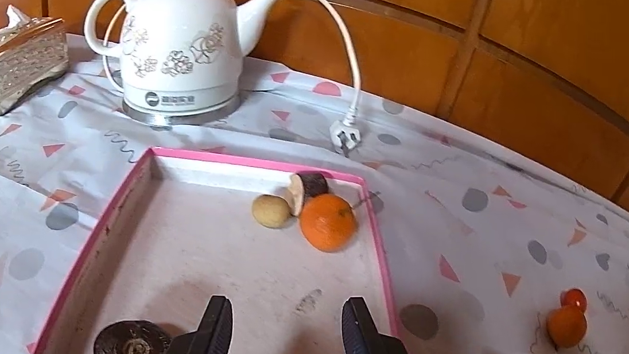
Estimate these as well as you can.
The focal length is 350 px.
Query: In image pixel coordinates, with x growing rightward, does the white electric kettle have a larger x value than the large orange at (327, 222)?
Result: no
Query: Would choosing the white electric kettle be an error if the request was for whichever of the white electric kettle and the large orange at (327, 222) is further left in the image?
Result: no
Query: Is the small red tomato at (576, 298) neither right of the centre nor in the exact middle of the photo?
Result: no
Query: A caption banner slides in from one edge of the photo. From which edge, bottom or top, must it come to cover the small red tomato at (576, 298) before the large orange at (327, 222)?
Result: bottom
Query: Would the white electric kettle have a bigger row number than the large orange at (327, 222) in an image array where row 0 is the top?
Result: no
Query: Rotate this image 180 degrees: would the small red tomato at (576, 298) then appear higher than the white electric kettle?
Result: yes
